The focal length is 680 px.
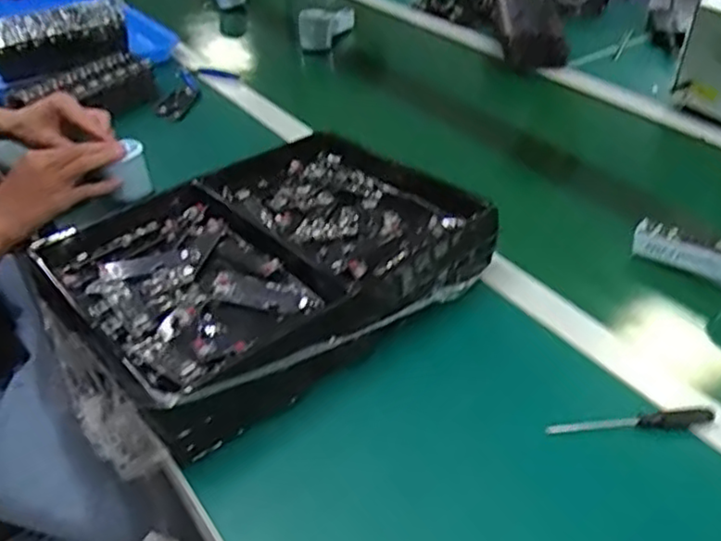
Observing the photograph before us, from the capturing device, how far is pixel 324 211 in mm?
724

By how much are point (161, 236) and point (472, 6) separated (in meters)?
0.965

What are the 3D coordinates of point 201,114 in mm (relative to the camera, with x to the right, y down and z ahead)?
(-252, -247, 1082)

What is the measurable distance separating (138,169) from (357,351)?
15.18 inches

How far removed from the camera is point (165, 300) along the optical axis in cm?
60.4

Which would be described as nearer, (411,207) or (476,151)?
(411,207)

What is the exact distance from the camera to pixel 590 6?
1384 millimetres

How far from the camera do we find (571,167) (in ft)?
6.026

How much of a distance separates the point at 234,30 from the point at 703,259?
120.2 cm

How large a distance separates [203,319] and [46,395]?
360 millimetres

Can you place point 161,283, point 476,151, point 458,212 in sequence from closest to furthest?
1. point 161,283
2. point 458,212
3. point 476,151

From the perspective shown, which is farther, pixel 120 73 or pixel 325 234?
pixel 120 73

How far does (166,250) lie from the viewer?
66.6cm

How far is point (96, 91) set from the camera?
3.428ft

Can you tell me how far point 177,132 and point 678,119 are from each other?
751 millimetres

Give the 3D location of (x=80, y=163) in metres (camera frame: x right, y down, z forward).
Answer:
(-0.310, -0.118, 0.756)

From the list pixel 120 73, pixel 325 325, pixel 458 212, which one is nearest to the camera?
pixel 325 325

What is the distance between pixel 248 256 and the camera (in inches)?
25.97

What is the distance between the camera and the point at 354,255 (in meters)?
0.648

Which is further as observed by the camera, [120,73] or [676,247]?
[120,73]

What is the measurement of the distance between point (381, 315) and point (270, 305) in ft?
0.322

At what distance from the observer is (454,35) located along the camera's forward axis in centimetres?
143.2

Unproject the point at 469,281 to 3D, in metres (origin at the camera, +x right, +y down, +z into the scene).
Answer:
(0.109, 0.011, 0.682)
